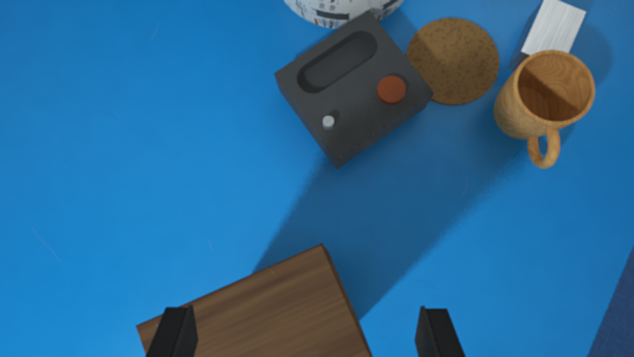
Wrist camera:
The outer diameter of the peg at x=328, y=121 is 0.4 inches.
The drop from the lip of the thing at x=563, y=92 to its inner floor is 2.6 inches.
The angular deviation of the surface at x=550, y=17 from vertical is 90 degrees.
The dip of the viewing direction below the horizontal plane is 80 degrees.
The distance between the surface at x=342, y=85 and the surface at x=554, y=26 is 8.5 inches.
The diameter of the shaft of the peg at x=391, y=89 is 1.0 inches.
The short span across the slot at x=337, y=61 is 1.2 inches.
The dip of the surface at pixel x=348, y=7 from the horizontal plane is 88 degrees.
